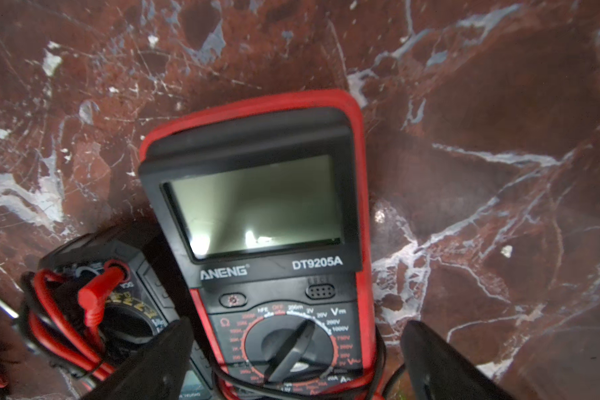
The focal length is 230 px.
offset from gripper axis to the red multimeter near (259, 224) = left: 0.6 inches, up: 1.6 inches
lens-to-red multimeter near (259, 224) distance = 3.5 inches
